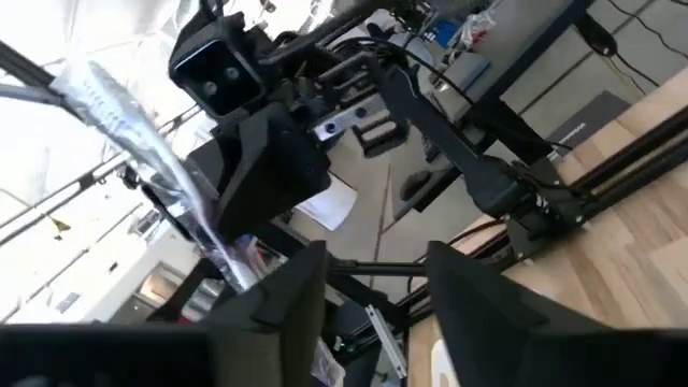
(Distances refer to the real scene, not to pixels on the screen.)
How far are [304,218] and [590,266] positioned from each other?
4.369m

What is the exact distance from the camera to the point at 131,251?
14.385ft

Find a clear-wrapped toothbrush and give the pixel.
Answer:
[141,141]

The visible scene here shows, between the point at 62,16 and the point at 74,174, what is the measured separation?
135.2 cm

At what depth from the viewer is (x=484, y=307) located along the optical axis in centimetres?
7.0

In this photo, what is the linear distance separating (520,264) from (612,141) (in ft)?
0.846

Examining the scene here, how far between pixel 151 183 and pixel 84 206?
4.520 meters

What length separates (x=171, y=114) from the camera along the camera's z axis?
355.3 centimetres

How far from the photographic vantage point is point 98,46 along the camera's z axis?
3.037 metres

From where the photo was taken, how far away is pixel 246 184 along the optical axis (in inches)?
6.75

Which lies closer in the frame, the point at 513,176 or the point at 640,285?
the point at 640,285

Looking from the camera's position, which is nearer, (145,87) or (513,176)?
(513,176)

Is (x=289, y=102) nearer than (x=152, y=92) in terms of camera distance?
Yes

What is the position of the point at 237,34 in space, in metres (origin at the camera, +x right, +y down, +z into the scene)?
(-0.064, -0.096, 0.206)

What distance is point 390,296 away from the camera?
0.787m

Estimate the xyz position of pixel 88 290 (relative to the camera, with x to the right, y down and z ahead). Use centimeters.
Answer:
(-302.2, 112.4, 407.9)

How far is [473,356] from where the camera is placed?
2.98 inches

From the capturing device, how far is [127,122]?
14.3 cm
